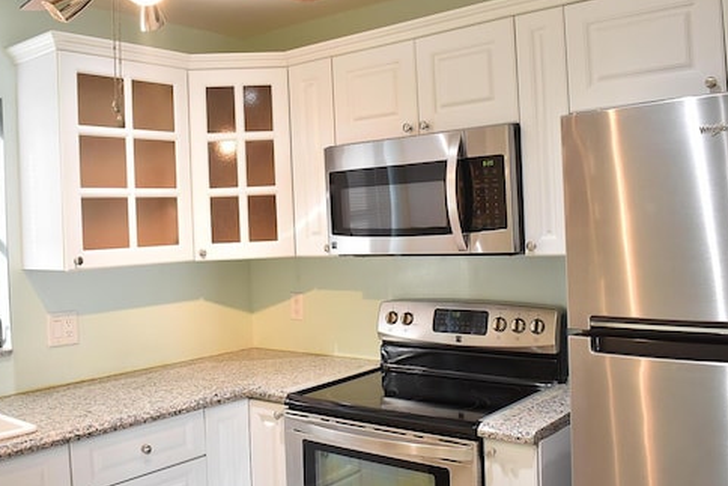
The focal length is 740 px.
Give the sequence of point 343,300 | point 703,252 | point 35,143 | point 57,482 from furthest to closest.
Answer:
1. point 343,300
2. point 35,143
3. point 57,482
4. point 703,252

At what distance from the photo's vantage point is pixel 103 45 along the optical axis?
2537mm

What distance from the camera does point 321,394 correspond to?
244 centimetres

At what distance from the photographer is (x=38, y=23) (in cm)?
267

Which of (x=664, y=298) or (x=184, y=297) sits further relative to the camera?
(x=184, y=297)

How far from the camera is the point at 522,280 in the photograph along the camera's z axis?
2.61 m

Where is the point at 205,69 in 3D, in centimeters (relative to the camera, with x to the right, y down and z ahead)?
(-62, -67, 283)

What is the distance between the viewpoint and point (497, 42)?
2334mm

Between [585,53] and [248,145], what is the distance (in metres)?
1.31

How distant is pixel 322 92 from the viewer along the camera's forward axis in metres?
2.76

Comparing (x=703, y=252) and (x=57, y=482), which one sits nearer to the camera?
(x=703, y=252)

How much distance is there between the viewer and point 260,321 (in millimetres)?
3434

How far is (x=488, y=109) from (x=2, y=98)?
1.71 metres

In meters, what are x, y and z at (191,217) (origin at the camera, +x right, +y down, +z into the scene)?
(-0.67, -0.10, 2.83)

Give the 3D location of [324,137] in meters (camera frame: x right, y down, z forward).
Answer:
(-0.15, -0.40, 2.76)

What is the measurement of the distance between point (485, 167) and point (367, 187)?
45 centimetres

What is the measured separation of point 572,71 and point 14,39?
1936 mm

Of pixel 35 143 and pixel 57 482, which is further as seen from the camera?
pixel 35 143

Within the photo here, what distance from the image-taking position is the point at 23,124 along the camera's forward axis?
2591mm

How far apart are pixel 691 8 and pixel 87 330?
2.32 meters

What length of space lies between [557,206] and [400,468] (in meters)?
0.91

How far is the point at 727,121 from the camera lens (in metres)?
1.55

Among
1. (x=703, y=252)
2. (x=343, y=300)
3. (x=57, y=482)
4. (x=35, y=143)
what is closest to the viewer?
(x=703, y=252)
